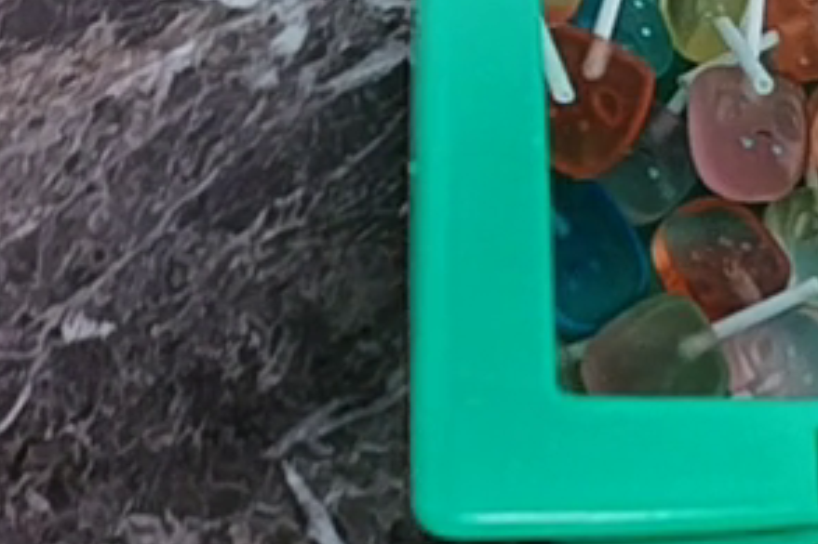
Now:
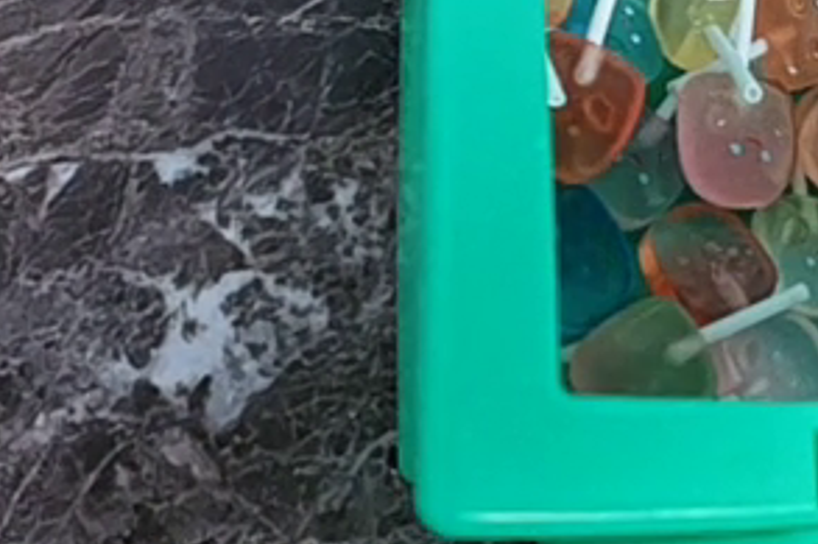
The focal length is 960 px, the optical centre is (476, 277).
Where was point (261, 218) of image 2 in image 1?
out of view
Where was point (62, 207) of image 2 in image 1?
out of view
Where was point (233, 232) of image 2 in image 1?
out of view
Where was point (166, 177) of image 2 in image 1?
out of view
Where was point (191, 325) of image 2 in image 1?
out of view
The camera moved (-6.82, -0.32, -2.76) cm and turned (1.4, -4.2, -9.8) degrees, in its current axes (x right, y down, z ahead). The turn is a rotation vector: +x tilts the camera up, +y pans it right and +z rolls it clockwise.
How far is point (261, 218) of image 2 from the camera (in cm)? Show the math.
In image 1: out of view, so can't triangulate
Depth ≈ 17.3 cm
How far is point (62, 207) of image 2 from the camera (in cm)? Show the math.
In image 1: out of view, so can't triangulate
Depth ≈ 16.8 cm
